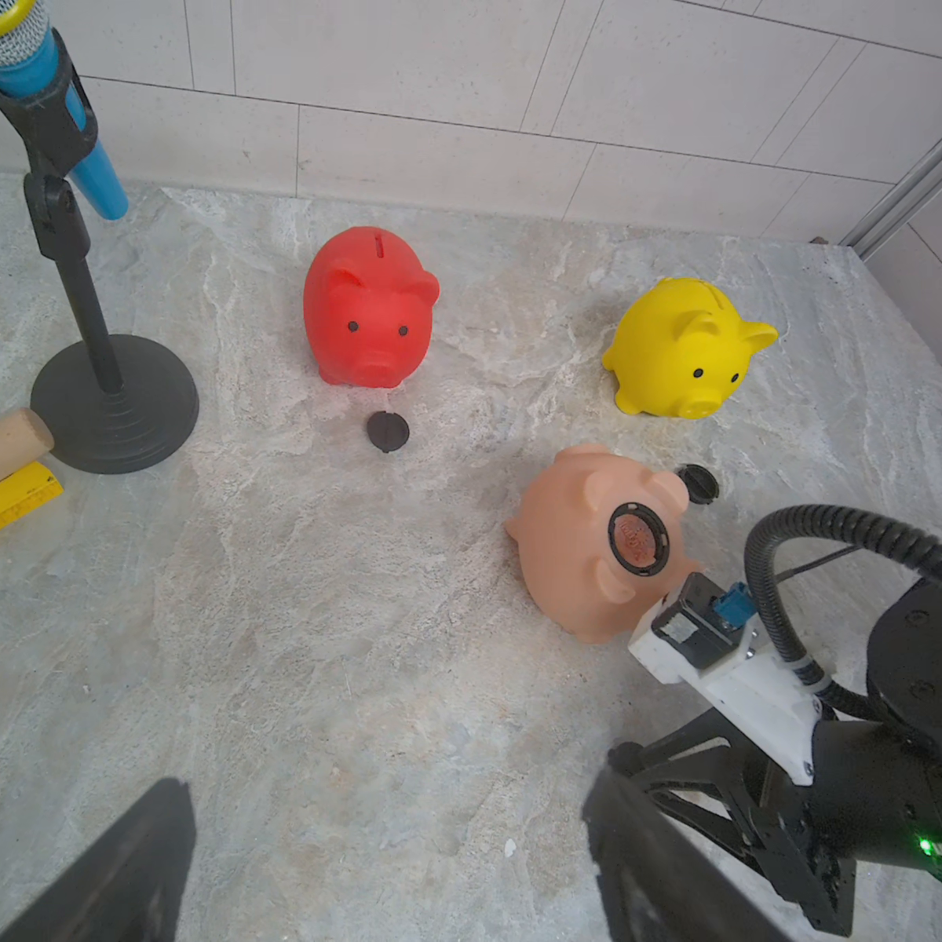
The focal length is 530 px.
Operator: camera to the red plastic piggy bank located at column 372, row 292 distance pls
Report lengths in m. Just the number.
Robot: 0.372
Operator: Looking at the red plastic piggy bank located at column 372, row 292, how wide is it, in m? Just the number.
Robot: 0.096
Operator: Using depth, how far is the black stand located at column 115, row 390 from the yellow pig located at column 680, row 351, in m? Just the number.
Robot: 0.439
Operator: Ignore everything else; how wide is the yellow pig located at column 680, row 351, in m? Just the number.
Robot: 0.108
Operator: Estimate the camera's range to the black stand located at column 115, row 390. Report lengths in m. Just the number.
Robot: 0.372
